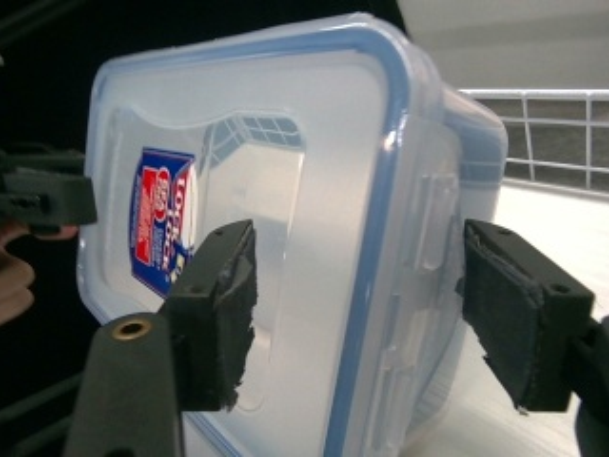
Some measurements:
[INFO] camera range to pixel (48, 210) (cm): 20.2
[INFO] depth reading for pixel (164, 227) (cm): 19.1
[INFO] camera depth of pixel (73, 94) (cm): 104.1
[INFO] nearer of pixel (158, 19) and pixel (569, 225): pixel (569, 225)
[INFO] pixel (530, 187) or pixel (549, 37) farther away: pixel (549, 37)
